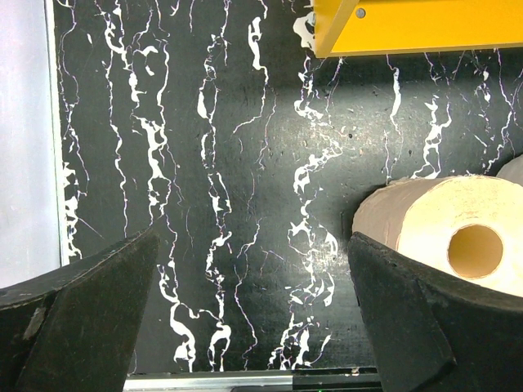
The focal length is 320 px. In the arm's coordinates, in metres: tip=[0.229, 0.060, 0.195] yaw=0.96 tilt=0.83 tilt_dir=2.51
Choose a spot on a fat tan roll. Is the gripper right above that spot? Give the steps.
Fat tan roll: at (458, 224)
Going straight down, the gripper lands at: (252, 209)
Error right in the picture ≈ 0.147 m
Error up in the picture ≈ -0.002 m
Picture right, in the arm's axes = (cos(yaw), sin(yaw)) = (cos(0.96), sin(0.96)) = (0.574, 0.819)
Picture up, in the arm's axes = (-sin(yaw), cos(yaw)) = (-0.819, 0.574)
Move = error right * picture right + error up * picture up = 0.147 * (0.574, 0.819) + (-0.002) * (-0.819, 0.574) = (0.086, 0.119) m
Target = tip + move = (0.229, 0.060) + (0.086, 0.119) = (0.315, 0.179) m
Distance to move = sqrt(0.086^2 + 0.119^2) = 0.147 m
Lined up (within 0.02 m)? 0.147 >= 0.02, so no
